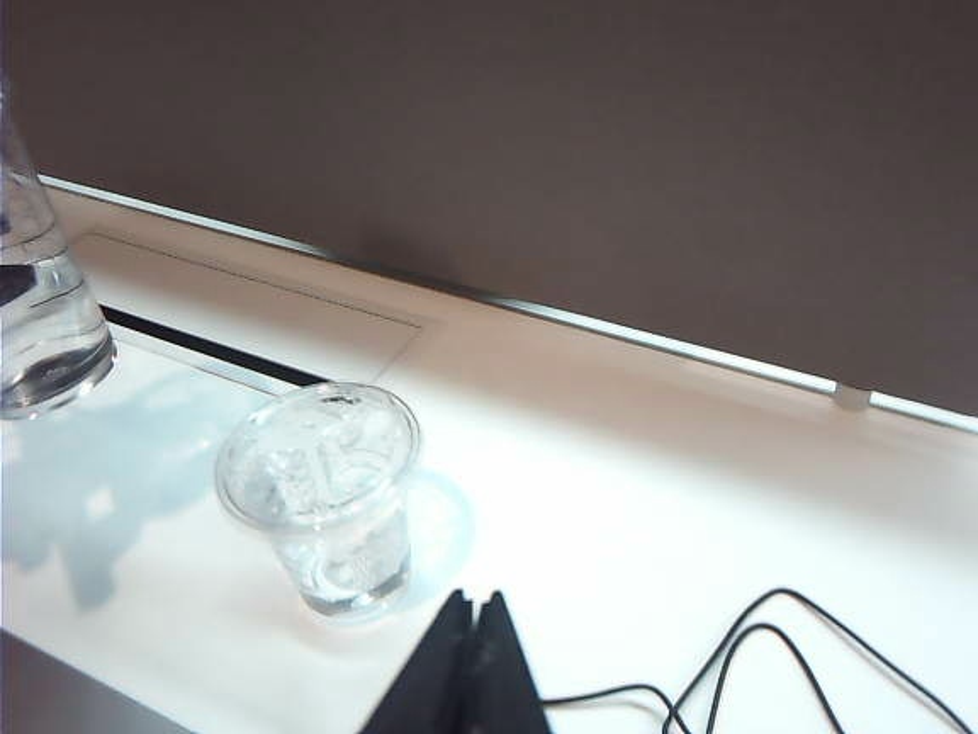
How far ahead of your fingertips is the bottle located at (x=58, y=350), counting only the way the gripper faces (millimeters)? -> 243
Is the bottle located at (x=58, y=350) rightward of where the gripper currently is? -> No.
